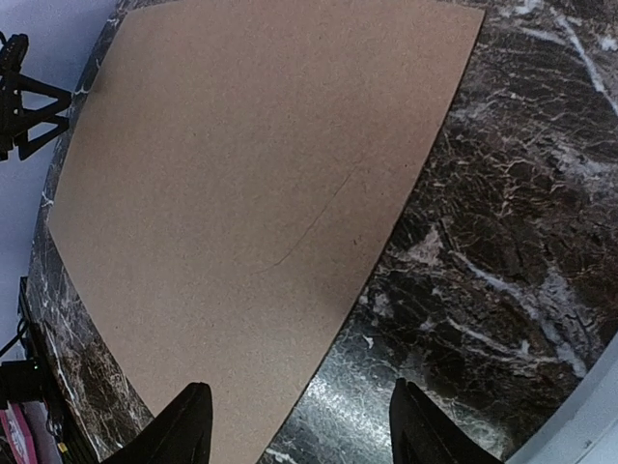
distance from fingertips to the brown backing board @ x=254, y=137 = 131 mm
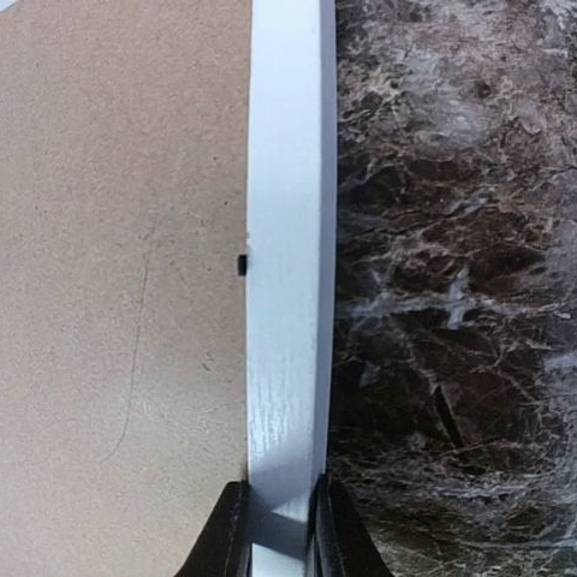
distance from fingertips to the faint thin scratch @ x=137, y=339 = 56 mm
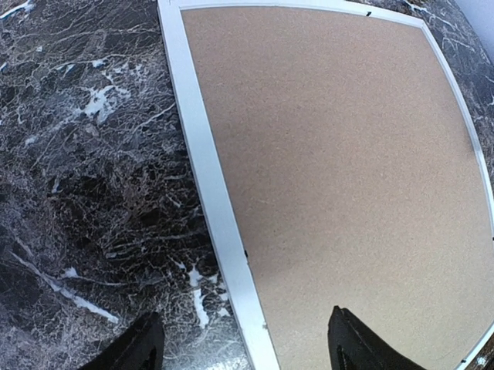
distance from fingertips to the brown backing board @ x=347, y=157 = 138 mm
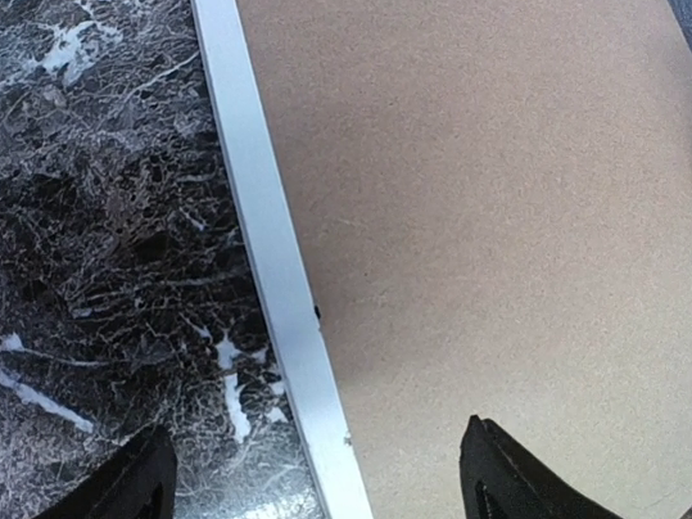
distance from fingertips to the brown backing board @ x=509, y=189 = 137 mm
